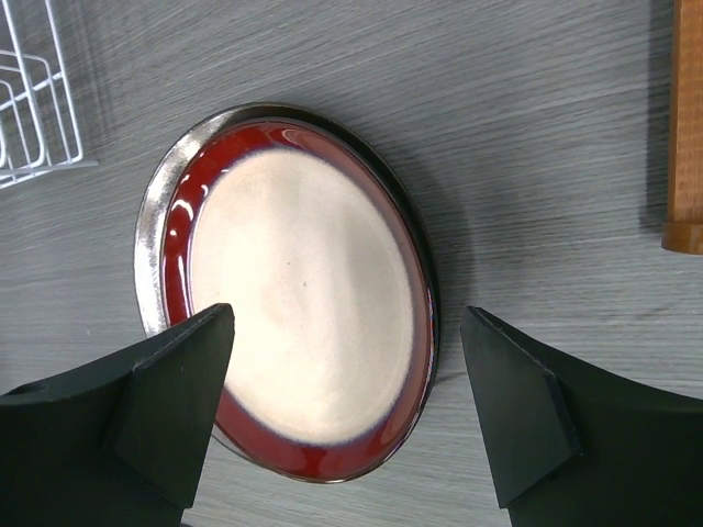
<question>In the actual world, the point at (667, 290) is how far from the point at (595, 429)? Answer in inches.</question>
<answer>About 6.2in</answer>
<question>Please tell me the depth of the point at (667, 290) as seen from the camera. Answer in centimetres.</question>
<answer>About 18.7cm</answer>
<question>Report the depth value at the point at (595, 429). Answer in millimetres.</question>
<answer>About 67mm</answer>
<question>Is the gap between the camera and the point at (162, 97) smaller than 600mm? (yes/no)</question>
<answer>Yes</answer>
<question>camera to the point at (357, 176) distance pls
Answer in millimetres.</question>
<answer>About 200mm</answer>
